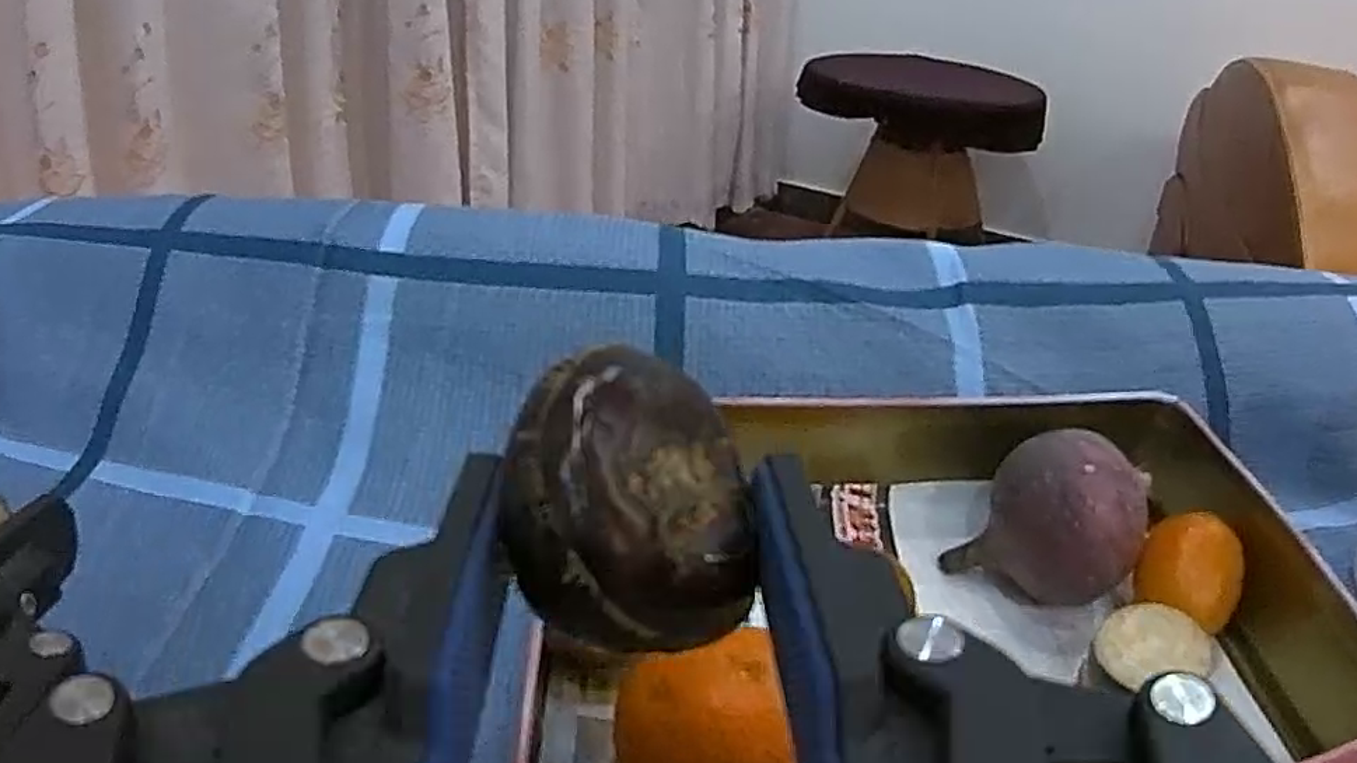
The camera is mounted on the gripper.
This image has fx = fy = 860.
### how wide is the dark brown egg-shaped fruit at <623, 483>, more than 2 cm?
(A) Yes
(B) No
A

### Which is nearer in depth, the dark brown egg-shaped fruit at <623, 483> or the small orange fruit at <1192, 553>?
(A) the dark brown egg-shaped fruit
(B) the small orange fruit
A

